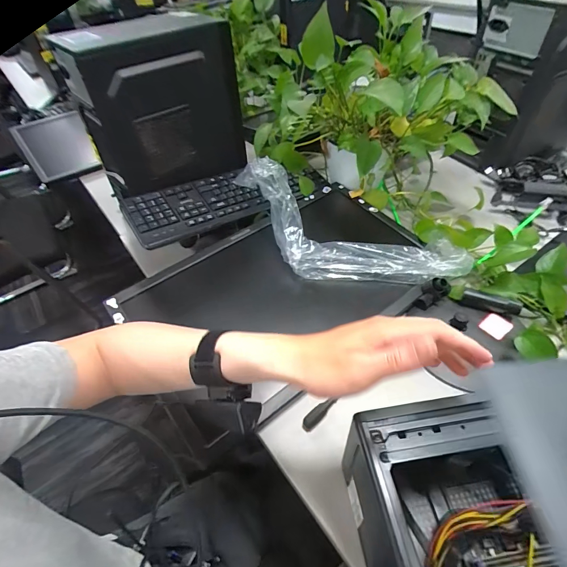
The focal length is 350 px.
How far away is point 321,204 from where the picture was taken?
0.78m

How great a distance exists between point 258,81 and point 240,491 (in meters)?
1.09

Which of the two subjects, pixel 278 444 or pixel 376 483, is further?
pixel 278 444

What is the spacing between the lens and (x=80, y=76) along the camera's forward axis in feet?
1.84

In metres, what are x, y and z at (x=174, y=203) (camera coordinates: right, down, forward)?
(-0.215, -0.158, 0.688)

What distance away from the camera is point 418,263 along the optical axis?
24.02 inches

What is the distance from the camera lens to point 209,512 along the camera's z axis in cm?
58.5

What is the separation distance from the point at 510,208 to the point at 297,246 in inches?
20.77

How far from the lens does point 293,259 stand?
61.1 centimetres

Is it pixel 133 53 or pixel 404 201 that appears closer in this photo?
pixel 133 53

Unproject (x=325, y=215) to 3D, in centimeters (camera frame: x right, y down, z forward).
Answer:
(9.7, -15.7, 80.2)

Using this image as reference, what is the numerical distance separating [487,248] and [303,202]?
0.38 metres

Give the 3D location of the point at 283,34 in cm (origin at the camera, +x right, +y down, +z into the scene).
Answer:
(0.1, -84.1, 118.0)

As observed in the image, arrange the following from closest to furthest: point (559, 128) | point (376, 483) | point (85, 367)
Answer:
point (376, 483) < point (85, 367) < point (559, 128)

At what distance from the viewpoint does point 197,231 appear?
0.67m

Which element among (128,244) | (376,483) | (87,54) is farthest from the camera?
(128,244)

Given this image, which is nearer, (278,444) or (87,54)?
(278,444)

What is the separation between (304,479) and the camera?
45.2 cm

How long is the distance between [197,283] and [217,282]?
0.04m

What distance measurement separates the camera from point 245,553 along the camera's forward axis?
56.9 centimetres

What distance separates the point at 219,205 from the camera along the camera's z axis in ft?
2.33

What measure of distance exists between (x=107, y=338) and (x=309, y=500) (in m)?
0.31

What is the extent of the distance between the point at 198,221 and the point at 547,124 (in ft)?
2.82
